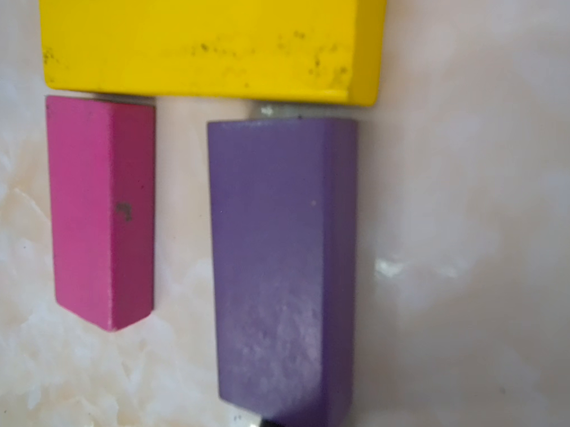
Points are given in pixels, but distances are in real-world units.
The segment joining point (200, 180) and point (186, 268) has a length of 2.6 cm.
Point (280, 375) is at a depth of 8.0 cm.
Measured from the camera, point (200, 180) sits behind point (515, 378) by 3.3 cm.
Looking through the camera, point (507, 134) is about 6.7 cm away.
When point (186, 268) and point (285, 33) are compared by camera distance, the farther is point (186, 268).
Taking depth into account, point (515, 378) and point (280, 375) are 4.6 cm apart.
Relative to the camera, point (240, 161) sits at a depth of 7.7 cm.
